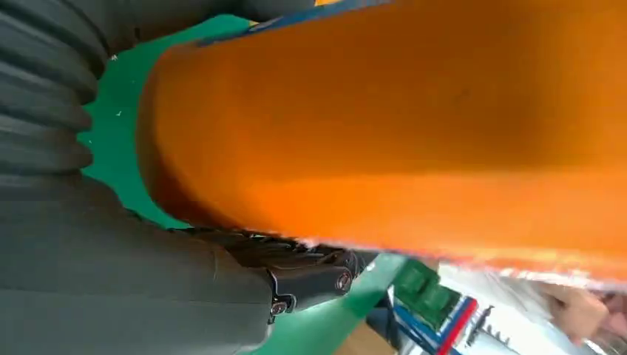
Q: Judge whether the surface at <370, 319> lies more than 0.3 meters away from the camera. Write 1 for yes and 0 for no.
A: 1
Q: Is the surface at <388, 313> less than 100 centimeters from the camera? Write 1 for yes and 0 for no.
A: 1
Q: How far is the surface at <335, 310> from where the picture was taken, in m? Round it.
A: 0.57
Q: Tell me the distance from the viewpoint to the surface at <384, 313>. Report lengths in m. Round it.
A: 0.76
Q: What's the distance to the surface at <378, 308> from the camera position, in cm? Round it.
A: 77
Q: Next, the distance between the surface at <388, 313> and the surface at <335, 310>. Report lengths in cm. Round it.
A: 25
